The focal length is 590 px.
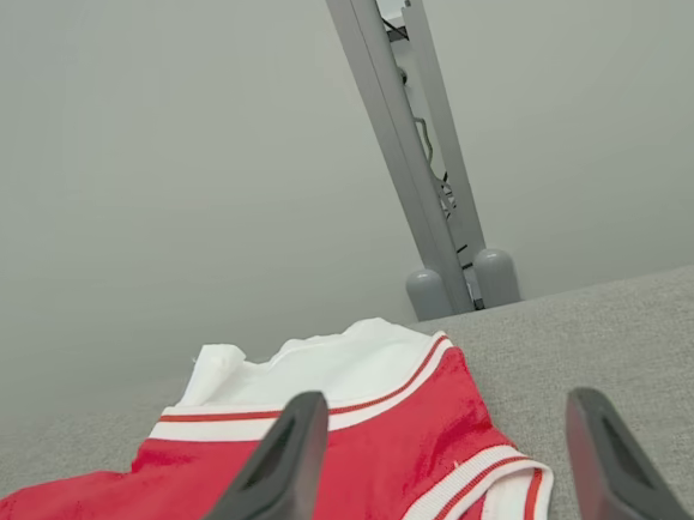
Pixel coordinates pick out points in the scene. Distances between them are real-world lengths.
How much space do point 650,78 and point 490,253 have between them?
0.210m

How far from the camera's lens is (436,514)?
0.191 m

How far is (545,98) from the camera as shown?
0.512m

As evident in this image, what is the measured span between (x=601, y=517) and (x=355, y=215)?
52.7cm

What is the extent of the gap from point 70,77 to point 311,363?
38.3cm

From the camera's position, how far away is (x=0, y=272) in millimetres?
688

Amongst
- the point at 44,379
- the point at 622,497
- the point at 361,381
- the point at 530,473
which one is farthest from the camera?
the point at 44,379

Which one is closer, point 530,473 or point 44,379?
point 530,473

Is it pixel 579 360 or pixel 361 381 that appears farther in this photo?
pixel 361 381

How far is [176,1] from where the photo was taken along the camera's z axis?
1.719 feet

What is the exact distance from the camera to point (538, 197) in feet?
1.837

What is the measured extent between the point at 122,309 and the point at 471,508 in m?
0.580

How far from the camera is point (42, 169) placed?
2.026 ft

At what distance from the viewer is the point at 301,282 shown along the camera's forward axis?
64.4cm

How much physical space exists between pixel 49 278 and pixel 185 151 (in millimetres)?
229

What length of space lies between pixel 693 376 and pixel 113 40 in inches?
20.25

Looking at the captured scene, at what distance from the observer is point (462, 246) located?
60.4 centimetres

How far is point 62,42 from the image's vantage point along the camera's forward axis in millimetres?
553

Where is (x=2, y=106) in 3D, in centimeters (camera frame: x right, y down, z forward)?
(-29.8, -13.1, 58.9)

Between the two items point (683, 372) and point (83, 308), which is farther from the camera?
point (83, 308)

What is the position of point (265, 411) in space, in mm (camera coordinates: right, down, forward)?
(-39, 73, 285)

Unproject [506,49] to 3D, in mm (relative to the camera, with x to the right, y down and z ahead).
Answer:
(131, -171, 500)

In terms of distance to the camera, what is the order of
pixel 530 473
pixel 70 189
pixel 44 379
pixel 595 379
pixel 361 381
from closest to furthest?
pixel 530 473 → pixel 595 379 → pixel 361 381 → pixel 70 189 → pixel 44 379
